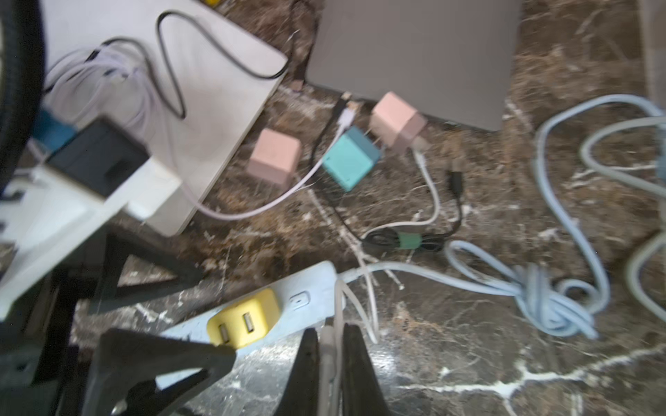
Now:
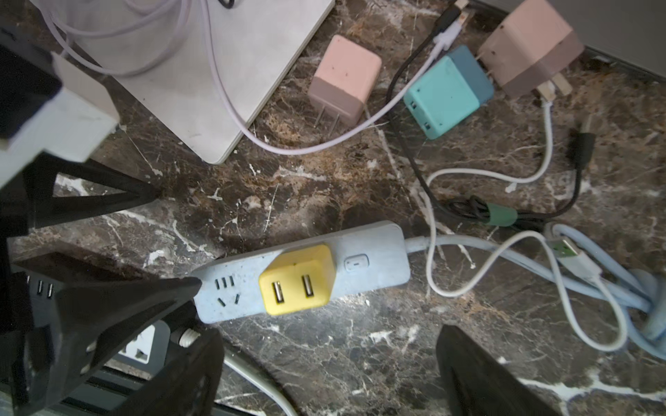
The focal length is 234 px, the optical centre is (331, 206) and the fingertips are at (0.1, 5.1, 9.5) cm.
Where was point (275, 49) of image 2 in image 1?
[221, 141]
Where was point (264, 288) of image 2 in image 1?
[212, 332]
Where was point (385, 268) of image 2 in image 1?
[323, 300]
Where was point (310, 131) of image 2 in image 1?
[254, 197]
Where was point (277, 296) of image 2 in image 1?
[224, 338]
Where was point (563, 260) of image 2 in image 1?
[462, 268]
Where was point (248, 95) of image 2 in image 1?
[200, 177]
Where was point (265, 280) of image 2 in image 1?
[212, 325]
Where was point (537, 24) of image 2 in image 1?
[393, 110]
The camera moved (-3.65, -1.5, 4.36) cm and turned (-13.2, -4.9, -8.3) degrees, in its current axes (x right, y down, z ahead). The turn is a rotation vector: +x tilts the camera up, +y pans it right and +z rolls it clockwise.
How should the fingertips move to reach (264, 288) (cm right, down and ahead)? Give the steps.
Match in image 1: (212, 332)
Lens distortion: small, but non-square pixels can throw off triangulation
Depth ≈ 13.7 cm
Right of the camera ≈ -4.0 cm
Down from the camera ≈ 4.5 cm
Offset = (right, down, depth) - fingertips = (-4.0, 4.5, 13.7) - (0.1, 5.1, 9.5) = (-4.1, -0.6, 4.2) cm
Between the fingers? no
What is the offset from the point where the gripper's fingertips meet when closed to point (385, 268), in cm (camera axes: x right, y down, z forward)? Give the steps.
Match in image 1: (323, 300)
Lens distortion: small
Corrected for the turn = (323, 300) rotated by (13.2, 4.9, 8.3) degrees = (334, 241)
Disparity in x = 334 - 385 = -51 px
Pixels from centre = 334 - 331 = 3 px
Depth = (focal length × move right - pixels from centre × move ahead) / disparity = (234 × (-3.65) - 3 × 4.36) / (-51) = (-854.1 - 13.08) / (-51) = -867.18 / (-51) = 17.0 cm
Right of the camera ≈ 3.9 cm
Down from the camera ≈ 4.2 cm
Offset = (right, down, depth) - fingertips = (3.9, 4.2, 17.0) - (0.1, 5.1, 9.5) = (3.8, -0.9, 7.5) cm
Between the fingers? no
